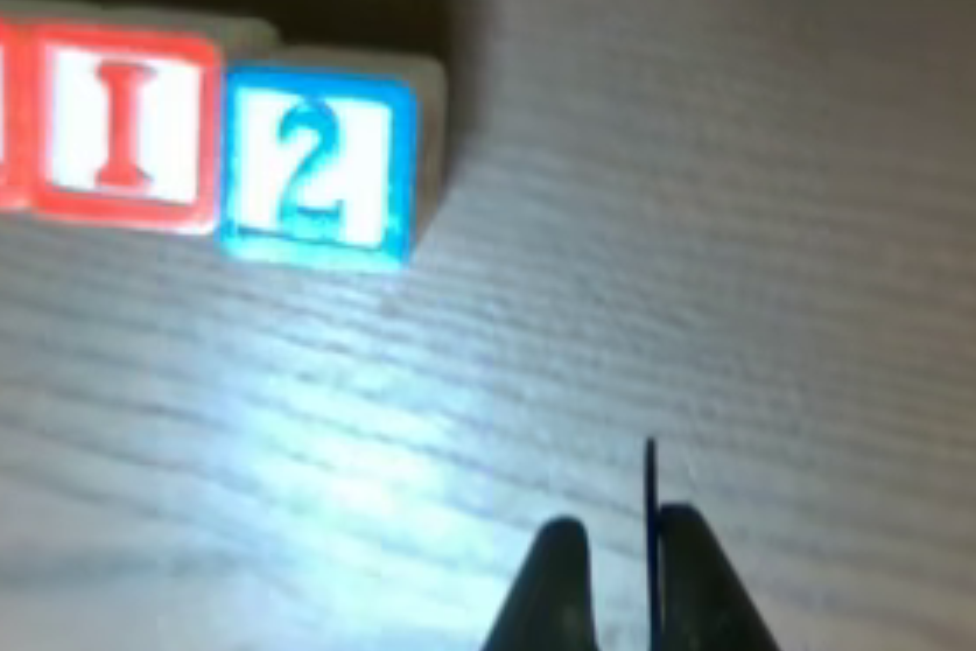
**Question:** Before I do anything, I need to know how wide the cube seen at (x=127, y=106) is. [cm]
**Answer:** 2.8cm.

